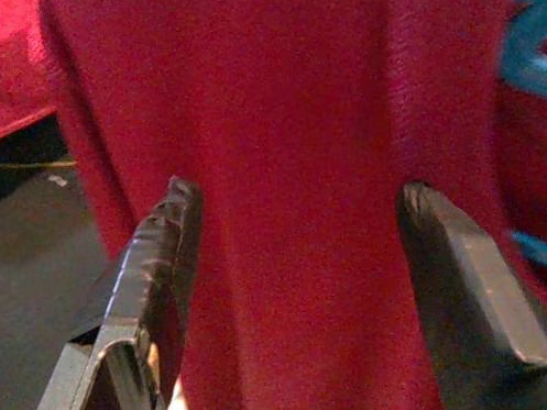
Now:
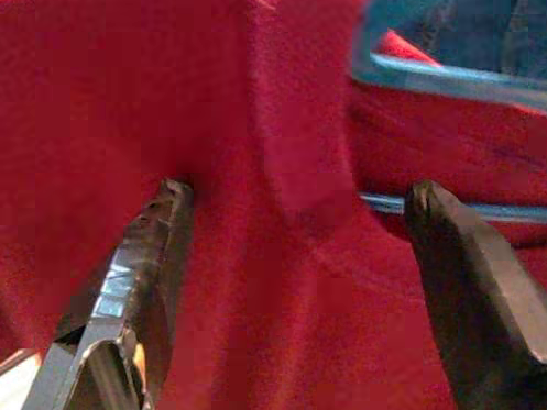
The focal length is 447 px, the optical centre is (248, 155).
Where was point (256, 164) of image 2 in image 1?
moved
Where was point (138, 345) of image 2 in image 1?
on the gripper
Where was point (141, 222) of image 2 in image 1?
on the gripper
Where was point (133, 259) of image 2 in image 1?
on the gripper
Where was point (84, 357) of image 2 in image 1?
on the gripper
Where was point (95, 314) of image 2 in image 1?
on the gripper
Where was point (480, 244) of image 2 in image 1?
on the gripper
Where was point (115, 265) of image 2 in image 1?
on the gripper
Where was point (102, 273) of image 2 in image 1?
on the gripper
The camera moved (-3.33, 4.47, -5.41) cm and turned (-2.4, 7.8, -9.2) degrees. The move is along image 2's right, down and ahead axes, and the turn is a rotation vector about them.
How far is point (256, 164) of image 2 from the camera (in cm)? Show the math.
Same point in image 1: it moved, so can't triangulate
Depth by eye ≈ 9.8 cm
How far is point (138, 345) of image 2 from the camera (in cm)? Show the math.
Same point in image 1: it moves with the camera, so can't triangulate
Depth by eye ≈ 6.5 cm
